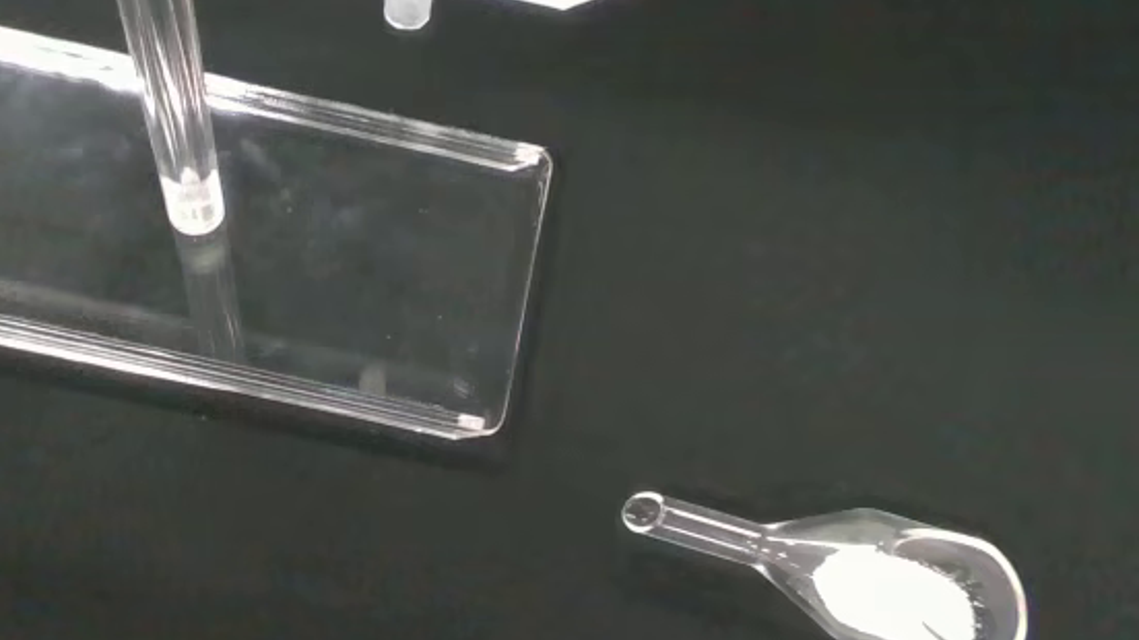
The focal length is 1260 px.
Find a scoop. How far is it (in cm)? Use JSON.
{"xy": [884, 579], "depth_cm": 33.6}
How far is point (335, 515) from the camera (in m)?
0.34
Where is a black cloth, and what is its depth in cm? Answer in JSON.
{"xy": [838, 283], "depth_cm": 38.4}
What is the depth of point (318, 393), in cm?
34.8
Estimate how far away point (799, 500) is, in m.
0.35
